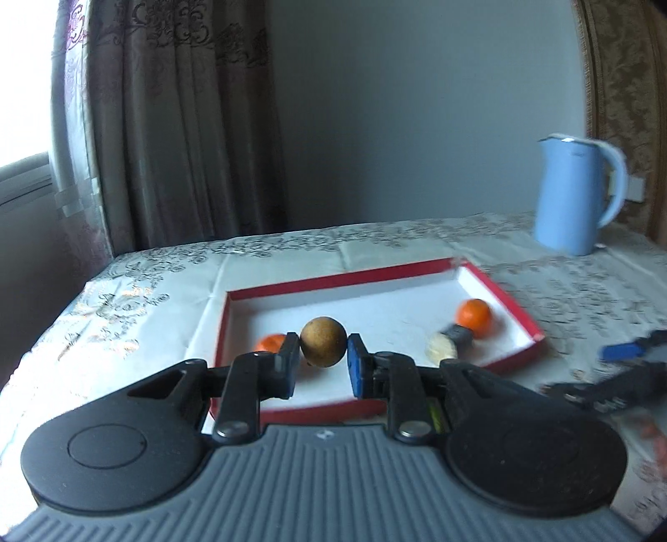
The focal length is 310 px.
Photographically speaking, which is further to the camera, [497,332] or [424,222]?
[424,222]

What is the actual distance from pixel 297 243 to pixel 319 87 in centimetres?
84.5

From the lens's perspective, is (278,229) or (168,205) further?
(278,229)

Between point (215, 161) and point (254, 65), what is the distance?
1.723 ft

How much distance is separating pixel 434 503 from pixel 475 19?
1.34 m

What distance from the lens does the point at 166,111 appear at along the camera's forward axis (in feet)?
2.23

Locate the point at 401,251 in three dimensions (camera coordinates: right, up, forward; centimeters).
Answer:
(13.0, 2.2, 52.3)

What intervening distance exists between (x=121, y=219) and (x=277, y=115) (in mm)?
836

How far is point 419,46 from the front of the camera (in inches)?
36.10

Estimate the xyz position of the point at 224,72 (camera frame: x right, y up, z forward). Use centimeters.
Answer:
(-37.0, 70.5, 94.2)

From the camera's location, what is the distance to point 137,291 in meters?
0.44

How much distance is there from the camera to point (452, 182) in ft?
3.58

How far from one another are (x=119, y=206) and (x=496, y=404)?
2.515 feet

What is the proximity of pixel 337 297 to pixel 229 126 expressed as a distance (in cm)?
92.2

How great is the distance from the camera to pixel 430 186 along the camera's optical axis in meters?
1.13

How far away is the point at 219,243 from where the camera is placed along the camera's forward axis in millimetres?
610

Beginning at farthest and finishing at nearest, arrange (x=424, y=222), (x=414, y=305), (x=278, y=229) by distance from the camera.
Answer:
(x=278, y=229), (x=424, y=222), (x=414, y=305)

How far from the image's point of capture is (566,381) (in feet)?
0.74

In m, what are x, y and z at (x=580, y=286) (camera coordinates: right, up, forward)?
(0.410, -0.035, 0.373)

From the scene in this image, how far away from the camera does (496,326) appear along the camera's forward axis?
12.52 inches

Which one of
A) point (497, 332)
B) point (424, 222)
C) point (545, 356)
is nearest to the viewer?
point (545, 356)

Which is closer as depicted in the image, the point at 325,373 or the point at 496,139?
the point at 325,373

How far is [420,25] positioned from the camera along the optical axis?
0.88 metres
